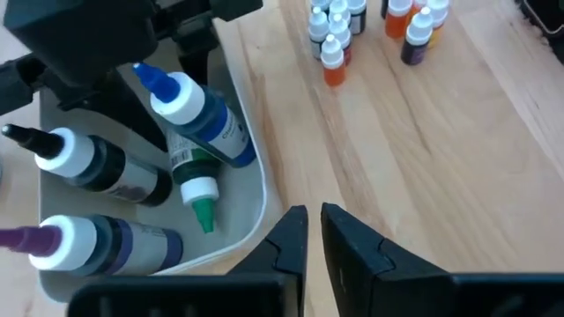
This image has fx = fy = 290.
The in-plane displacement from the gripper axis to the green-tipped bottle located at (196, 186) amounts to 8 centimetres left and 3 centimetres down.
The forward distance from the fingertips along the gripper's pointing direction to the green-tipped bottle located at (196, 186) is 10 centimetres.
